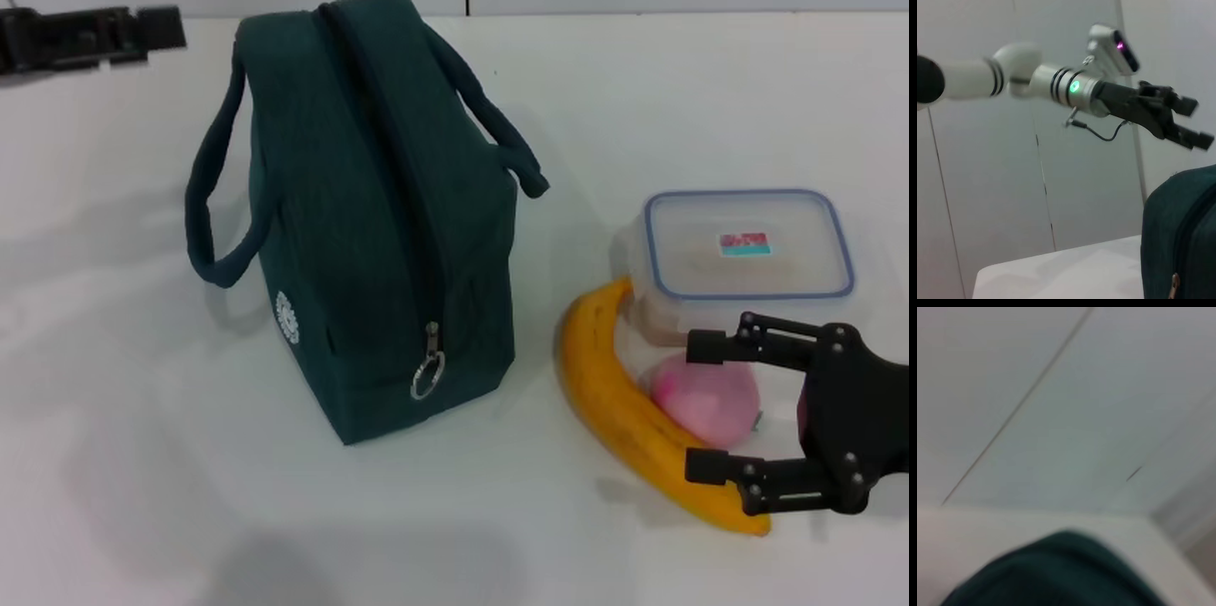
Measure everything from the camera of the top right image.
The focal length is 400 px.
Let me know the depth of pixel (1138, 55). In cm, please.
I'd say 131.6 cm.
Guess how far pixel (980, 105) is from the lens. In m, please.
Approximately 1.453 m.
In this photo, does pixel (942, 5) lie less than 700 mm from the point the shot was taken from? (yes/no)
no
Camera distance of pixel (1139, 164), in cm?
About 147.7 cm from the camera.
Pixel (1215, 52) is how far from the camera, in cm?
85.6 cm, roughly.
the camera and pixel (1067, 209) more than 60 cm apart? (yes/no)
yes
